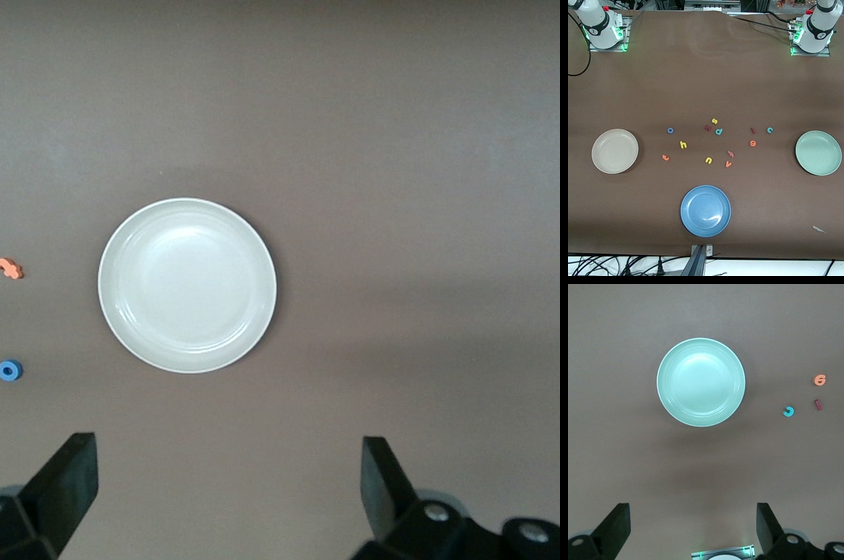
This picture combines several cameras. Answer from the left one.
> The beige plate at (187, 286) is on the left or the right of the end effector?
left
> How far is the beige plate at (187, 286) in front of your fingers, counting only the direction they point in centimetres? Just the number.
36.5
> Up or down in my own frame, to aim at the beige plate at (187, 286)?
up
